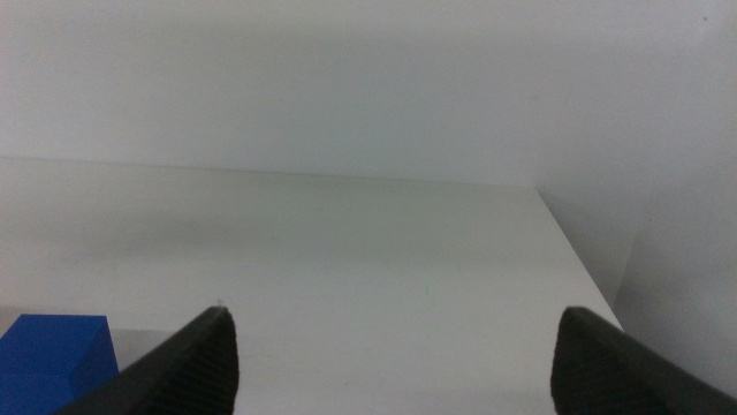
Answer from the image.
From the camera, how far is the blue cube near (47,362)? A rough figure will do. 27 centimetres
